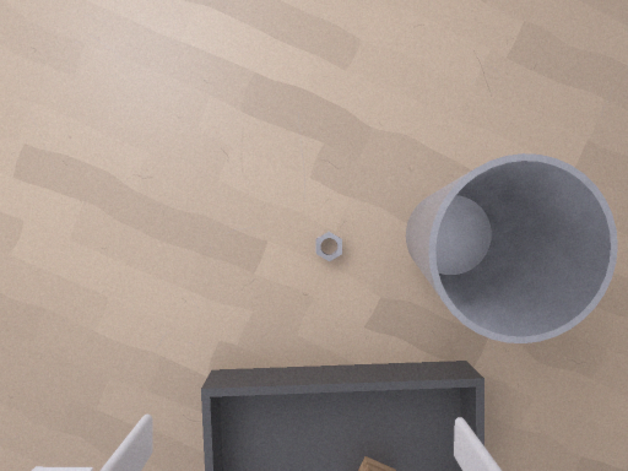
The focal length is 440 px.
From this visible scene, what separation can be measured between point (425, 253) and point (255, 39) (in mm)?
172

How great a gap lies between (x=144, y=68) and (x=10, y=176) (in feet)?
0.35

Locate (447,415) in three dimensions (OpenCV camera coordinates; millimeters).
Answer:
(87, 117, 288)

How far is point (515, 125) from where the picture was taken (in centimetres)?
27.9

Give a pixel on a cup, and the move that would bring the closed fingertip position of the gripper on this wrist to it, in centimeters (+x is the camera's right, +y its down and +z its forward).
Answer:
[516, 247], offset (11.9, -5.7, 11.2)

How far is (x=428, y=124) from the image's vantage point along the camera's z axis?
27.8cm

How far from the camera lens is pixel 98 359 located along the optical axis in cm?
28.4

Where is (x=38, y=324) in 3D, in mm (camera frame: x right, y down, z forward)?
(-176, 57, 282)

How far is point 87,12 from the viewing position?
0.884 feet

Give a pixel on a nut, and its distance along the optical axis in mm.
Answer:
(335,253), 274 mm

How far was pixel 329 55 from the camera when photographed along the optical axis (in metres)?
0.27

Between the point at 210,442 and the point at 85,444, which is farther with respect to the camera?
the point at 85,444

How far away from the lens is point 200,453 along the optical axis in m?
0.29

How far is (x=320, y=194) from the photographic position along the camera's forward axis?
0.918 ft

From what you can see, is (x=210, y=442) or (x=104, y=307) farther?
(x=104, y=307)

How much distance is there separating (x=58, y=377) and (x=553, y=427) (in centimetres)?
32.6

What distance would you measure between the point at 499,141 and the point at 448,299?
0.460 feet

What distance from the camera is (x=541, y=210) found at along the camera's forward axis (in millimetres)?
225
